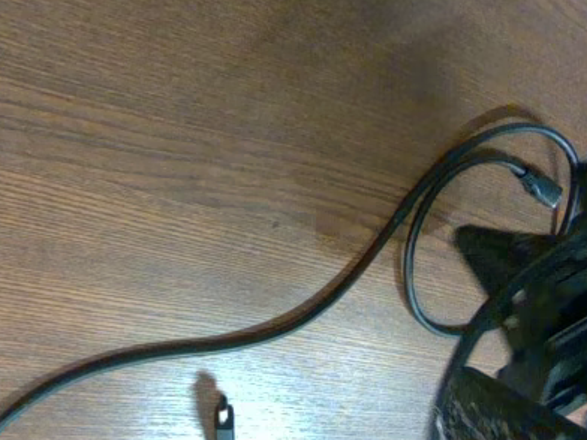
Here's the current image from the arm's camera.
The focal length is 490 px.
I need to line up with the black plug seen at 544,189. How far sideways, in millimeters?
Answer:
Right by 219 mm
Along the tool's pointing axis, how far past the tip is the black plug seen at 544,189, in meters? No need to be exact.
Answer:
Approx. 0.23 m
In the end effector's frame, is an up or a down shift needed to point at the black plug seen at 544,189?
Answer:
Down
